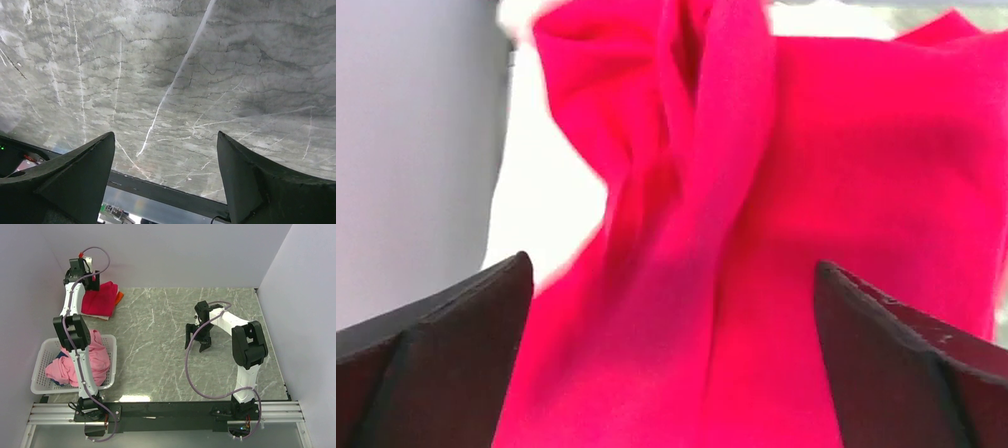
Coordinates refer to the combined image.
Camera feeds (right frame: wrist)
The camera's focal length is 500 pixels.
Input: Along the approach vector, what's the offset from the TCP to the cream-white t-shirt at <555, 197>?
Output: ~9.5 centimetres
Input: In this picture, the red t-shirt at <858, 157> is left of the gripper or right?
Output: right
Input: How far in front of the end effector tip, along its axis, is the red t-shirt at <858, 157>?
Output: ~5.7 centimetres
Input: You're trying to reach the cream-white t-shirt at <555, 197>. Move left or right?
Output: left
